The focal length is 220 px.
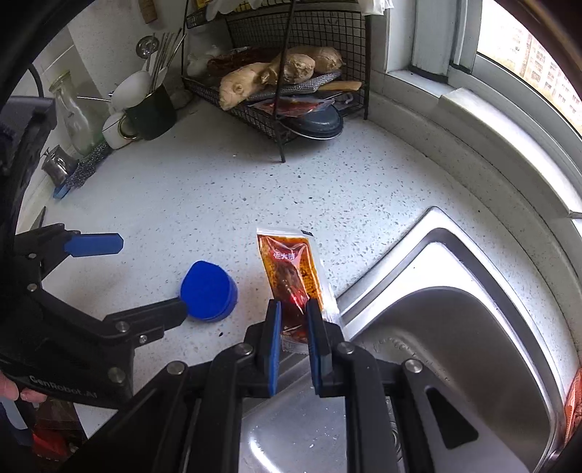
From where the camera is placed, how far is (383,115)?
23.0 cm

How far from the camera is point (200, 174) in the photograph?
9.62 inches

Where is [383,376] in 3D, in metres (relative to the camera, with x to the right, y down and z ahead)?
(0.033, 0.047, 0.066)

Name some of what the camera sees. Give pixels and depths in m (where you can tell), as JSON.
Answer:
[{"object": "window", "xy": [528, 46]}, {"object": "red sauce packet", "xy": [293, 275], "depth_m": 0.134}, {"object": "sink", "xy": [455, 328], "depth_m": 0.181}]

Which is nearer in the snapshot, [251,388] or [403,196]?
[251,388]

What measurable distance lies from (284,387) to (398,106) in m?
0.312

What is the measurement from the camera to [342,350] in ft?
0.249

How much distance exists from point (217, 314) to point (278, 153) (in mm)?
188

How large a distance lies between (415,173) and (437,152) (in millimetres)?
44

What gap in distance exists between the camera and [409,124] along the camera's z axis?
0.682 ft

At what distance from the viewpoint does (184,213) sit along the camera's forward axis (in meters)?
0.219

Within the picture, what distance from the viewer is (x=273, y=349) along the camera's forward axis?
0.267 ft

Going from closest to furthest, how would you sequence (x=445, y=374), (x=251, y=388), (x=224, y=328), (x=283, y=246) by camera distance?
(x=251, y=388) < (x=283, y=246) < (x=224, y=328) < (x=445, y=374)

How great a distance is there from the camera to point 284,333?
124 millimetres

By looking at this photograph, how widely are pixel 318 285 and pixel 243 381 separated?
8.3 cm

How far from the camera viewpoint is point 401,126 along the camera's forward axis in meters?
0.220

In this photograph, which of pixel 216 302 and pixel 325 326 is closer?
pixel 325 326

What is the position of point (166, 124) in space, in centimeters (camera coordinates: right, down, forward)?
(-23.5, -22.8, 31.1)
